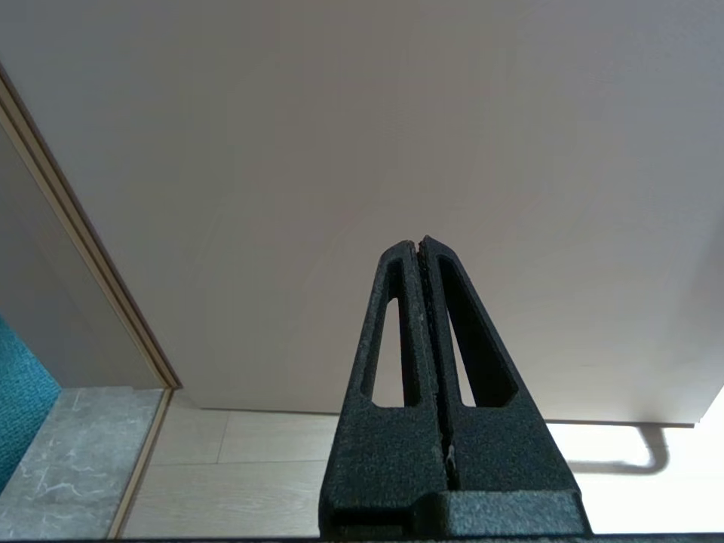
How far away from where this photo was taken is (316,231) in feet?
2.188

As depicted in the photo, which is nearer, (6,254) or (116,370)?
(6,254)

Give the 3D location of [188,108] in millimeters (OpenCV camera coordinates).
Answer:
(-199, -188, 575)

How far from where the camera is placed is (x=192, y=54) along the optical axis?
1.755ft

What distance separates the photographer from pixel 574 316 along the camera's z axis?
0.713m

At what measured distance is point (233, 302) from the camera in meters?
0.777

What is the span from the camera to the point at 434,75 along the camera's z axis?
518mm

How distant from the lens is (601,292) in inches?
26.72

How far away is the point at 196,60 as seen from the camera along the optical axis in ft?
1.765

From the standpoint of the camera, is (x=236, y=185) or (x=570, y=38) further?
(x=236, y=185)

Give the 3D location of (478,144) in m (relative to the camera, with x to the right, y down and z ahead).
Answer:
(0.134, -0.144, 0.560)

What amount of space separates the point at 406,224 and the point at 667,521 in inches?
24.69

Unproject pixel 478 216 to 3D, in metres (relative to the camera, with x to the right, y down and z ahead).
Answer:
(0.149, -0.068, 0.623)

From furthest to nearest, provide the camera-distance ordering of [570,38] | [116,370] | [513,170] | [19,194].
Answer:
[116,370], [19,194], [513,170], [570,38]

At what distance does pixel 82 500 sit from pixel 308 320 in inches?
20.29

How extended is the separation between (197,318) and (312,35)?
492 mm

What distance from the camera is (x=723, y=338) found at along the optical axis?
71.4 cm

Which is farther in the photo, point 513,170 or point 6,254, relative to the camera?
point 6,254

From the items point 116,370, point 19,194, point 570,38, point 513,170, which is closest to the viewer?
point 570,38

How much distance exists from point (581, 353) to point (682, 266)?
0.658 feet

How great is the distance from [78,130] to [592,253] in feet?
2.191

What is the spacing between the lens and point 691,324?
2.295 feet

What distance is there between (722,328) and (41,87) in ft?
3.120
